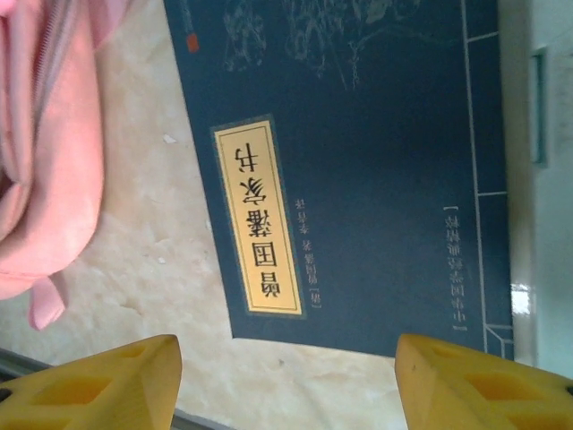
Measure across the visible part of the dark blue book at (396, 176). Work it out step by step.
Real size ~ 12.8 cm
Edge pixels: (204, 184), (504, 172)
Size in the image = sqrt((504 - 204)**2 + (184 - 172)**2) = 300 px
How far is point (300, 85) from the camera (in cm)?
13.9
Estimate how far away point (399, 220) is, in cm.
13.3
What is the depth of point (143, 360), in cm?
7.4
